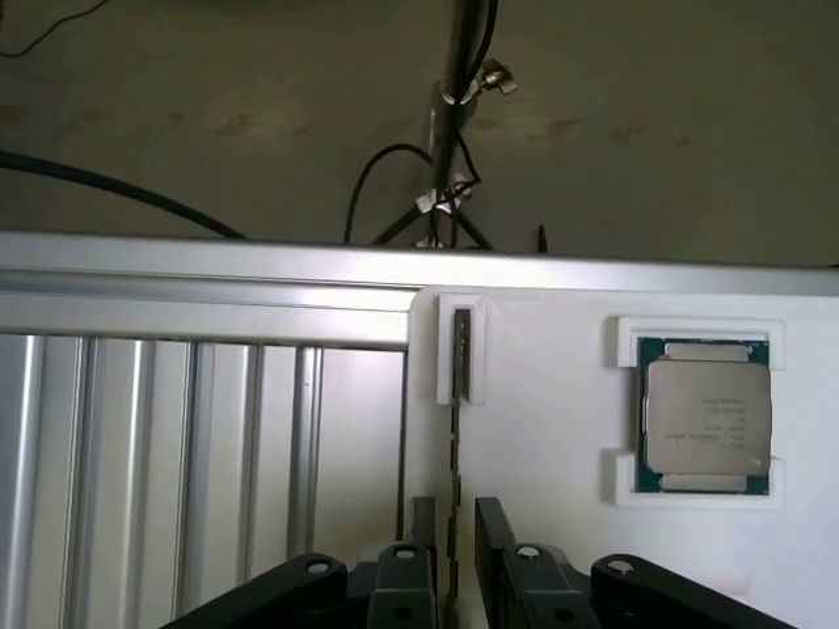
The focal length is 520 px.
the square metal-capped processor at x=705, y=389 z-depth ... 17.1cm
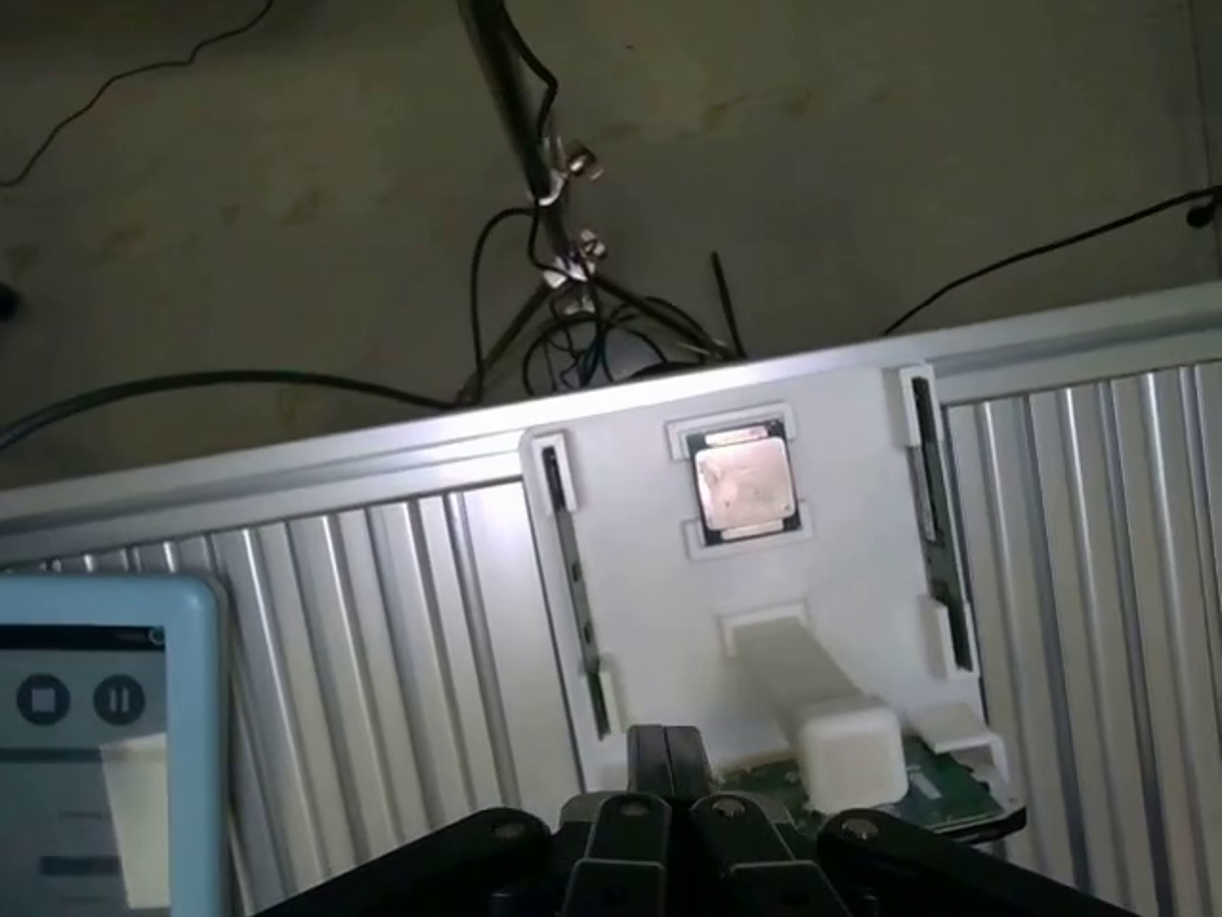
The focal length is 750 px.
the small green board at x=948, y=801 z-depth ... 30.2cm
